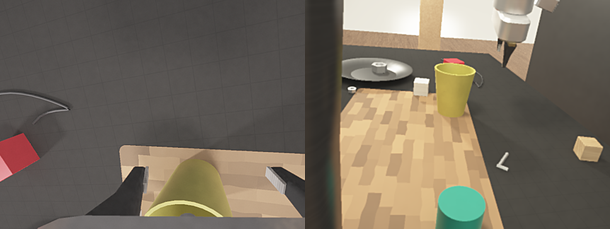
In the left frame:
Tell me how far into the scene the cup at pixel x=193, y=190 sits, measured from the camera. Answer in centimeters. approximately 16.9 cm
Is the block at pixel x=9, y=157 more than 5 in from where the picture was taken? yes
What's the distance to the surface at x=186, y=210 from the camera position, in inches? approximately 9.6 in
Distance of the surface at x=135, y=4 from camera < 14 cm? no
